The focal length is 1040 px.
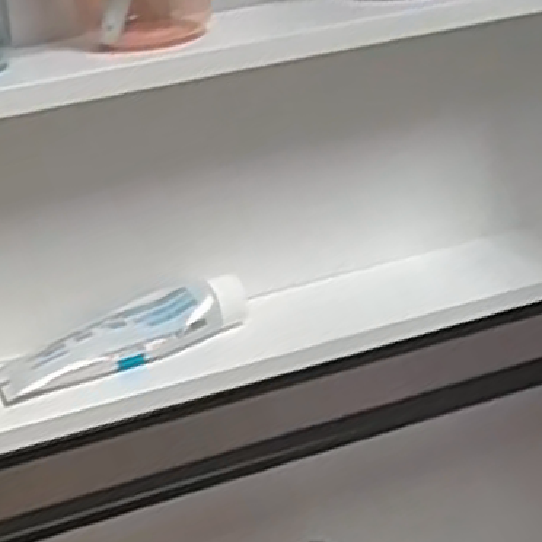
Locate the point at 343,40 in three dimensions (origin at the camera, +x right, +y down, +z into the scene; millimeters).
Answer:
(42, -136, 618)

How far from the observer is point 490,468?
99.0 cm

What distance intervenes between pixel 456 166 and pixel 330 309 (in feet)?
0.452

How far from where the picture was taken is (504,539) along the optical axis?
99.5 cm

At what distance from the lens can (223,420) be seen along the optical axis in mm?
819

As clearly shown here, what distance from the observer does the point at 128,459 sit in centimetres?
79.2

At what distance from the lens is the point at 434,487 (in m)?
0.999

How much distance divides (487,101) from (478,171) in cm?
6.4

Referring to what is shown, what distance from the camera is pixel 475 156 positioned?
0.741m

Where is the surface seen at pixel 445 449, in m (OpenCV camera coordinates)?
(0.161, 0.167, 0.993)

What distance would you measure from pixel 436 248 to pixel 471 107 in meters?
0.130

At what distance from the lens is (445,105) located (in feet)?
2.348

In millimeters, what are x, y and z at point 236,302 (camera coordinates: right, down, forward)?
(-23, 20, 679)

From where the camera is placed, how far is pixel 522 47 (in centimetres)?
66.2

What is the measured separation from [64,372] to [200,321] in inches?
3.60

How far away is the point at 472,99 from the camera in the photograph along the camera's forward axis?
2.315 feet
